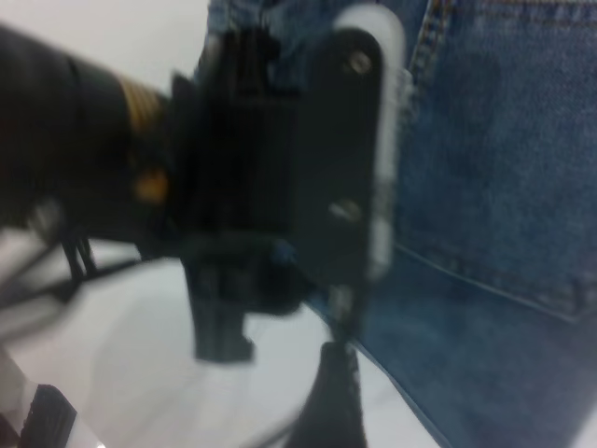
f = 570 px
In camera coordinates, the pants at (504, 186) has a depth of 268 mm.
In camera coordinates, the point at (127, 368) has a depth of 506 mm.
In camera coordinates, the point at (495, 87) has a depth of 271 mm.
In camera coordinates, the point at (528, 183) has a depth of 260 mm.
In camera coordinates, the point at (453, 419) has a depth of 288 mm.
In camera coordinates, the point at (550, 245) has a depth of 254 mm.
